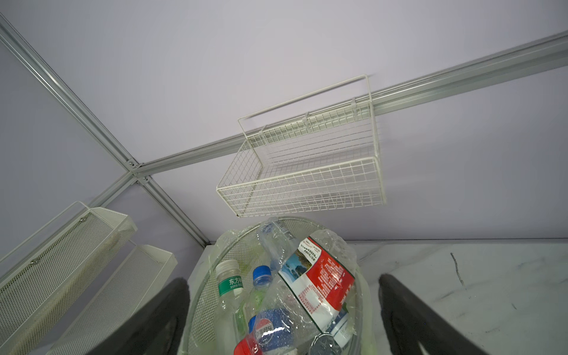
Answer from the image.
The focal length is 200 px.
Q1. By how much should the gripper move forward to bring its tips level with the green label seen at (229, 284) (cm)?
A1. approx. 15.5 centimeters

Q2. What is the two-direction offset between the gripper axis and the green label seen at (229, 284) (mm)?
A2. 86 millimeters left / 212 millimeters down

